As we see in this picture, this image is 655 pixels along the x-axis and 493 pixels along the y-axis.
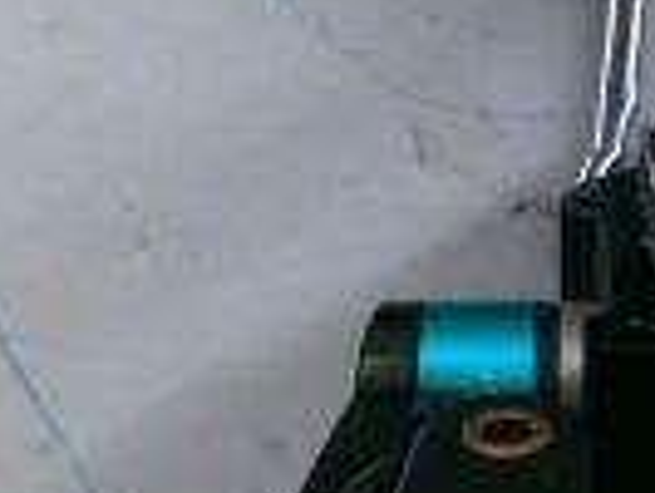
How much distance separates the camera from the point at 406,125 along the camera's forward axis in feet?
0.437

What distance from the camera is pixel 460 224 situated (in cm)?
12.9

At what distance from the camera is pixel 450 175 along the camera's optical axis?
0.131 m

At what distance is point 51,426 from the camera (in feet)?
0.446

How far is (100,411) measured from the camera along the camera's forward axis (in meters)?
0.135

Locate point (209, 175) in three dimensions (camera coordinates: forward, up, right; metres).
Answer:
(0.138, 0.009, -0.014)

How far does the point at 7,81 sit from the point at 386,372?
8.1cm

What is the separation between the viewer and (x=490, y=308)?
87 mm

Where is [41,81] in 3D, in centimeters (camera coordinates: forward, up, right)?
(14.5, 2.1, -3.5)

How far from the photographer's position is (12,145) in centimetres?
14.4

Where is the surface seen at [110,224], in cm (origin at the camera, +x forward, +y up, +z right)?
(13.9, 0.3, -2.5)

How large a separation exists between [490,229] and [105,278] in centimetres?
4.7

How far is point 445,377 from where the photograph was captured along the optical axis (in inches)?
3.35

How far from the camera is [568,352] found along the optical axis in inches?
3.25
